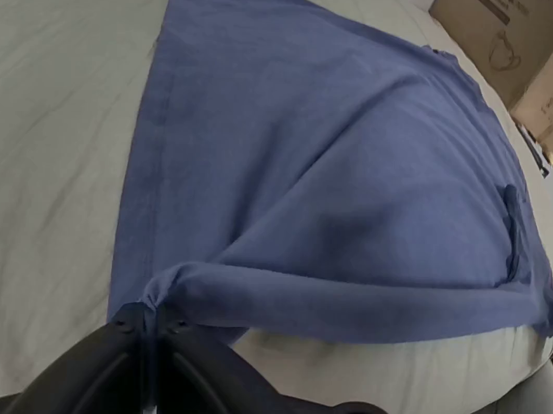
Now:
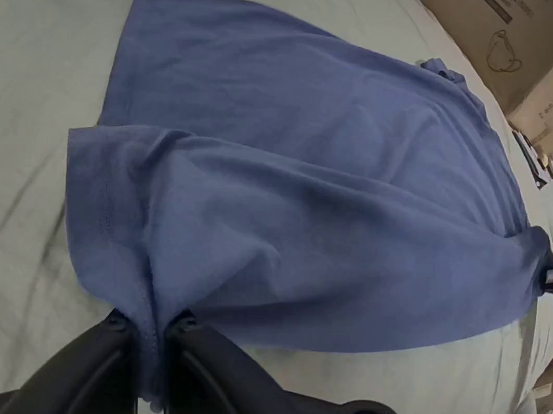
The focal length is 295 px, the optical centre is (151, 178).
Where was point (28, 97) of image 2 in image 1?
[102, 24]
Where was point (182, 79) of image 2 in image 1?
[216, 22]
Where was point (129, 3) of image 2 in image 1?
out of view
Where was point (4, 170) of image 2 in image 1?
[86, 58]
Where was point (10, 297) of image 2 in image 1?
[87, 125]
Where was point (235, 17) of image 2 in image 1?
out of view
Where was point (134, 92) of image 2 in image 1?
[182, 26]
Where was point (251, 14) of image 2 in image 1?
out of view
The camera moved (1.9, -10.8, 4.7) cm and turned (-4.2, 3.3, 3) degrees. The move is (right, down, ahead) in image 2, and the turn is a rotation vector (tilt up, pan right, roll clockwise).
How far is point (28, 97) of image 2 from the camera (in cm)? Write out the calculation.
In image 1: (102, 24)
Lens distortion: too large to triangulate
Estimated depth ≈ 20.0 cm
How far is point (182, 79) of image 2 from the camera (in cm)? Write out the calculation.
In image 1: (216, 22)
Lens distortion: too large to triangulate
Estimated depth ≈ 21.8 cm
